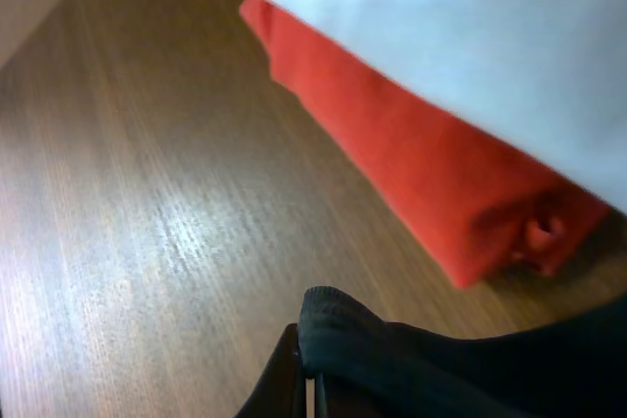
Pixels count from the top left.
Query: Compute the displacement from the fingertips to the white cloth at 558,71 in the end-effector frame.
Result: right by 5.7 centimetres, up by 6.3 centimetres and forward by 2.1 centimetres
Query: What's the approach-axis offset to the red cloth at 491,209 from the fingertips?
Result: roughly 3.9 centimetres
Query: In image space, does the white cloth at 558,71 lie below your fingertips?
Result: no
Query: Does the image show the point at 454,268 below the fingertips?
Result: no
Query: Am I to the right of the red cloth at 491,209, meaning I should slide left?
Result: no
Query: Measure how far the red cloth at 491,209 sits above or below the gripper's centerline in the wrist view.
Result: up by 1.8 centimetres
